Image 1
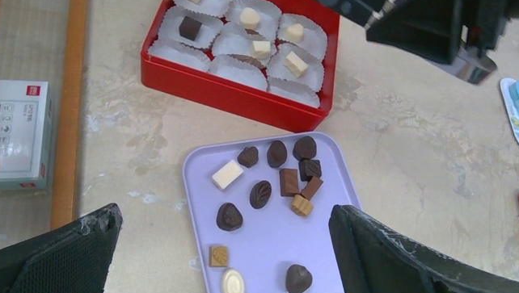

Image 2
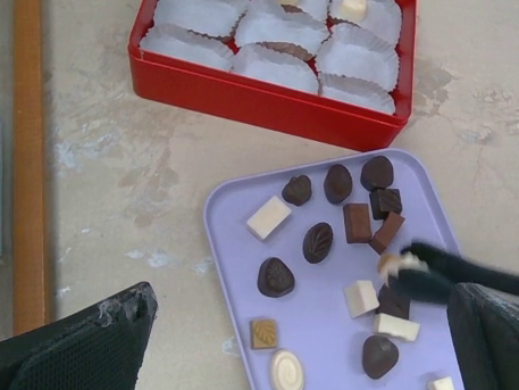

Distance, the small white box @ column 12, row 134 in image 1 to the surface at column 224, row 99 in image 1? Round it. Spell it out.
twenty-four centimetres

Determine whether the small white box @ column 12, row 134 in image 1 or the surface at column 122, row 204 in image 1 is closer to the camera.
the small white box @ column 12, row 134 in image 1

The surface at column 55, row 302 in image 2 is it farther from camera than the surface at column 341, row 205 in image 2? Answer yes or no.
no

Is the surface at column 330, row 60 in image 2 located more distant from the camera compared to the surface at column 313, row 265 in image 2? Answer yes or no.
yes

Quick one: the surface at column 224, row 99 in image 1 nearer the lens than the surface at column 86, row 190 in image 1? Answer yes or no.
no

